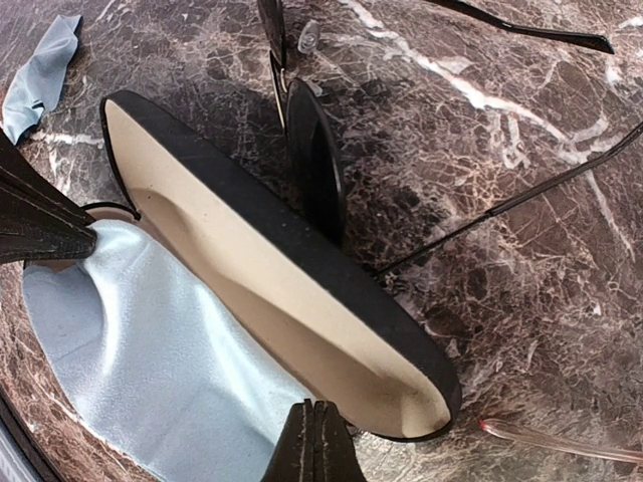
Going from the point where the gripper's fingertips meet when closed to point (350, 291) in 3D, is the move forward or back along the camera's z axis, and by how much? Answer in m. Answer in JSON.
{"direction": "back", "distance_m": 0.019}

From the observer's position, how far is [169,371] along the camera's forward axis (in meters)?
0.097

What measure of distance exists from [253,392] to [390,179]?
87 mm

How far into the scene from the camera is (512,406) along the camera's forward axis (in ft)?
0.341

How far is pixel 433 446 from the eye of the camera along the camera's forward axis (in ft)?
0.364

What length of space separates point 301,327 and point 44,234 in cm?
9.6

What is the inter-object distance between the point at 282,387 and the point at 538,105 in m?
0.137

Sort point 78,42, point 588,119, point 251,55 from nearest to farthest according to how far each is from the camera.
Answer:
point 588,119
point 251,55
point 78,42

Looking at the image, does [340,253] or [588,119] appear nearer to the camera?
[340,253]

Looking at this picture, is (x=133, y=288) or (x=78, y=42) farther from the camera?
(x=78, y=42)

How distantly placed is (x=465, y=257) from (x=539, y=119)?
62mm

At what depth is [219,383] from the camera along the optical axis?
10.2 centimetres

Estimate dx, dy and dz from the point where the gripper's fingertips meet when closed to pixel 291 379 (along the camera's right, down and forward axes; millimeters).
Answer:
(-7, -9, 9)

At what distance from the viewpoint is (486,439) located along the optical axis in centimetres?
10.6

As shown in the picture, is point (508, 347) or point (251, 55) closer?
point (508, 347)

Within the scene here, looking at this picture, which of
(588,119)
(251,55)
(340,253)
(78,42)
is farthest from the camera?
(78,42)

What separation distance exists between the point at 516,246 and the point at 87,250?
158mm

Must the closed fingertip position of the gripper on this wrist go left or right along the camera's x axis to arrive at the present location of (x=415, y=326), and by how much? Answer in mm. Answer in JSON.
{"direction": "right", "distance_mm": 23}

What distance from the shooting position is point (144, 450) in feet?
0.270

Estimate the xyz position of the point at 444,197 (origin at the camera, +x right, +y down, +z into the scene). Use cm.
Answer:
(4.7, -1.6, 11.5)

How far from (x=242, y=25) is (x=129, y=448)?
0.178 metres

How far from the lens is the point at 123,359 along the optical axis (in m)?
0.091

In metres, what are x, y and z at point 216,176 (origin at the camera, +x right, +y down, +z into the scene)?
(-0.024, -0.017, 0.085)

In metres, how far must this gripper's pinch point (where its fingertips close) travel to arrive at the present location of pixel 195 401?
0.037

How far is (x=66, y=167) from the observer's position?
0.170 metres

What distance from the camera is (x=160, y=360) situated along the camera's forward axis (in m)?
0.097

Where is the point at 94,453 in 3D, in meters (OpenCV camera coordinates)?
(-0.136, 0.132, 0.158)
